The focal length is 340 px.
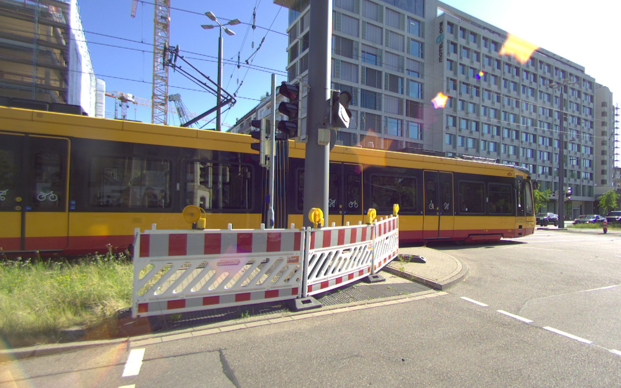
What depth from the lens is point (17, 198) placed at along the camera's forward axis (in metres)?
7.14

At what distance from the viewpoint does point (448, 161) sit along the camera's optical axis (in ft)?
41.6

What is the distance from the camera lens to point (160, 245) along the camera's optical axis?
392 centimetres

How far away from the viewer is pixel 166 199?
8.88 meters

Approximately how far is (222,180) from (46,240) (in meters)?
3.94

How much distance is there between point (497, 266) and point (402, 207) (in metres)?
4.08

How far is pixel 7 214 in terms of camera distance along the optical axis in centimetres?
705

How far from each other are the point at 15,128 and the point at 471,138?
2332 inches

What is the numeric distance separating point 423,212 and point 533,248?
3.89 m

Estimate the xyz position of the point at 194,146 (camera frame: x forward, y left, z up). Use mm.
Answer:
(8768, 2985, 1179)

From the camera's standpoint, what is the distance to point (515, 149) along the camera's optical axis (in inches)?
2421

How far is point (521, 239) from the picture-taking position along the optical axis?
14.6 metres

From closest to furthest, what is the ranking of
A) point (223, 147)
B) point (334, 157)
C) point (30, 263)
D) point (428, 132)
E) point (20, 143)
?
point (30, 263)
point (20, 143)
point (223, 147)
point (334, 157)
point (428, 132)

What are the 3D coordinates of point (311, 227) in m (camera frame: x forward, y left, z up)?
(5.01, -0.01, -0.47)

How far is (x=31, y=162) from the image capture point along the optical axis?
23.9 ft

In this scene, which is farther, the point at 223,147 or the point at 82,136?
the point at 223,147

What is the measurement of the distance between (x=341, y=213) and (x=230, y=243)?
6.53 meters

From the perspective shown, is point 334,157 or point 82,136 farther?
point 334,157

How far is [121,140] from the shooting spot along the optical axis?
26.2 feet

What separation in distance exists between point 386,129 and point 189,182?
4330cm

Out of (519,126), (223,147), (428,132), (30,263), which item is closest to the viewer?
(30,263)

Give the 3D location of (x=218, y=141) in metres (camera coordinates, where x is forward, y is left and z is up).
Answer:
(8.98, 2.42, 1.34)

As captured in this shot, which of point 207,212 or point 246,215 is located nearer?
point 207,212
